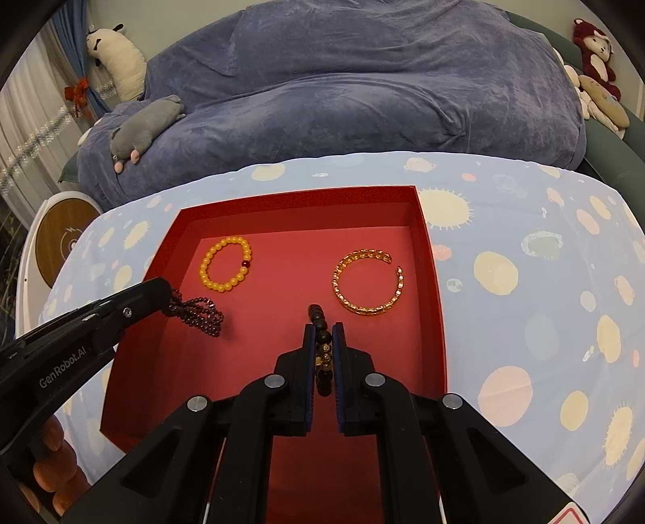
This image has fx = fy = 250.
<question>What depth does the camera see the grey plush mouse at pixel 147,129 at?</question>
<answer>Its depth is about 29.2 inches.</answer>
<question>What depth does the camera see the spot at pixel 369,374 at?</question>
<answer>Its depth is about 3.2 inches.</answer>
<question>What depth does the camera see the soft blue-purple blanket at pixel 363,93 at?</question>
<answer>Its depth is about 24.1 inches.</answer>
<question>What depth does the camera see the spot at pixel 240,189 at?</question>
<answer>Its depth is about 12.8 inches.</answer>
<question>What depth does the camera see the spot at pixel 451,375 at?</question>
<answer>Its depth is about 5.8 inches.</answer>
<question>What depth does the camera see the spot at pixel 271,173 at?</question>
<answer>Its depth is about 13.1 inches.</answer>
